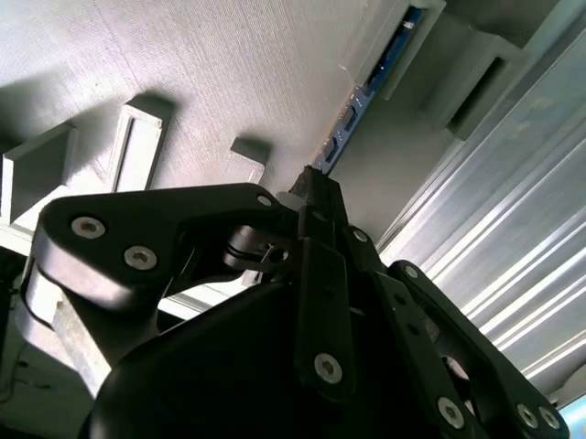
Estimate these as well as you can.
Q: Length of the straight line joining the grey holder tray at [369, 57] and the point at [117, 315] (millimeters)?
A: Best guess: 128 mm.
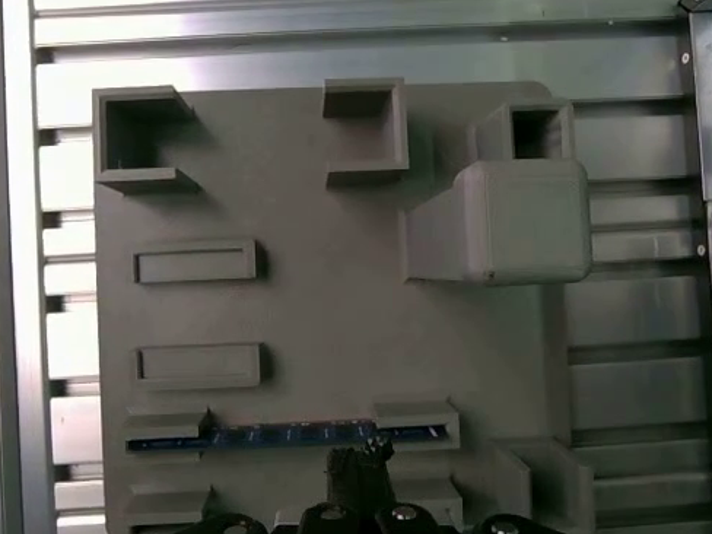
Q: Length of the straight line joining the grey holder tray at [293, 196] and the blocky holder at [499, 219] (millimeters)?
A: Best guess: 149 mm.
